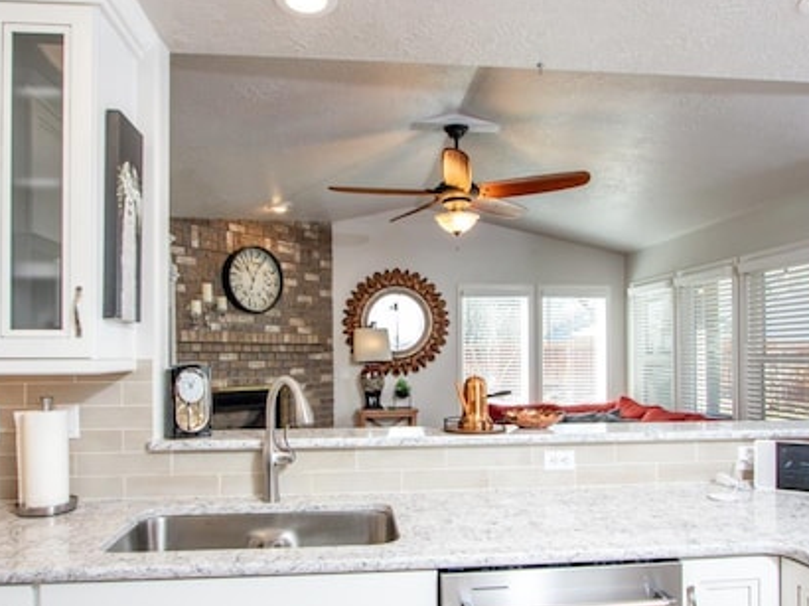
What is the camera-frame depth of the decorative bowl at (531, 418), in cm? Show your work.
Opposite edges: (506, 417), (563, 417)
True span parallel to the image plane ≈ 20.2 cm
Apparent span = 563 - 506 = 57 px
Focal length ≈ 570 px
Depth = focal length · true span / apparent span = 570 · 20.2 / 57 = 202.0 cm
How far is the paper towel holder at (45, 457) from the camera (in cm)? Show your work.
Opposite edges: (44, 397), (46, 516)
True span parallel to the image plane ≈ 33.2 cm
Apparent span = √((46 - 44)² + (516 - 397)²) = 119 px
Depth = focal length · true span / apparent span = 570 · 33.2 / 119 = 159.0 cm
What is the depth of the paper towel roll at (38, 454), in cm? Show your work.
Opposite edges: (41, 409), (44, 510)
True span parallel to the image plane ≈ 27.7 cm
Apparent span = √((44 - 41)² + (510 - 409)²) = 101 px
Depth = focal length · true span / apparent span = 570 · 27.7 / 101 = 156.3 cm
